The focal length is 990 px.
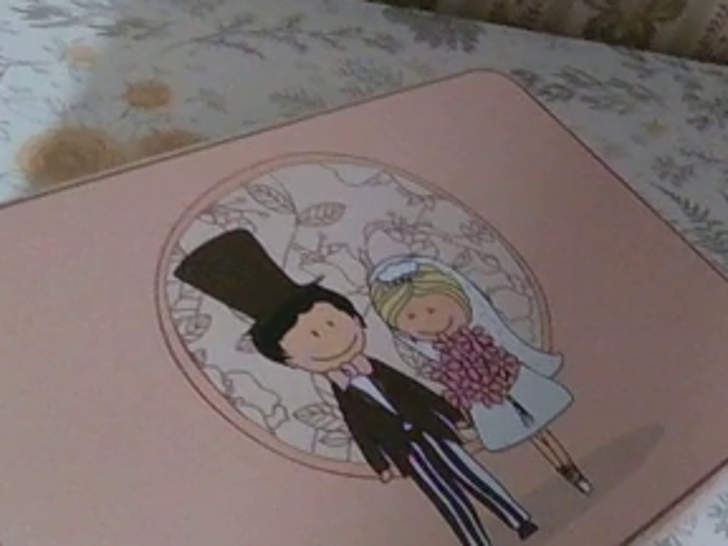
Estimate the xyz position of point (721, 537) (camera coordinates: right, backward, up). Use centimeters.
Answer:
(13.7, -36.7, -10.2)

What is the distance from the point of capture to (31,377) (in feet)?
0.822

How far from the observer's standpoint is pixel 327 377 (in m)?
0.270

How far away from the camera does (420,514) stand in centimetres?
24.8

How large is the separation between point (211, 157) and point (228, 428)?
9.8 cm

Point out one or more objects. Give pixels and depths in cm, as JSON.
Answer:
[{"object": "shared box", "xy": [312, 463], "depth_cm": 25.1}]

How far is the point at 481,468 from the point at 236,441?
6.4 cm

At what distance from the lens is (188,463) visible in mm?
244

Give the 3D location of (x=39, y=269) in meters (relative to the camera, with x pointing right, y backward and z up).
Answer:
(-0.086, -0.272, 0.001)

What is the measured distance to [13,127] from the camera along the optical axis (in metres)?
0.426

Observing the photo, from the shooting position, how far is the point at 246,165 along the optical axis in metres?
0.316

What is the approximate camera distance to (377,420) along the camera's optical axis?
0.867 ft

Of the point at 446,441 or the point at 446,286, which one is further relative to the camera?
the point at 446,286

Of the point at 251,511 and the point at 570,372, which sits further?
the point at 570,372

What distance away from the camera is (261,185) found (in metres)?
0.312

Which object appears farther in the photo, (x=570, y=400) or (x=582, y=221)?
(x=582, y=221)

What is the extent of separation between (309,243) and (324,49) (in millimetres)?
239

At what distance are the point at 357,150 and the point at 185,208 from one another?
0.213 ft
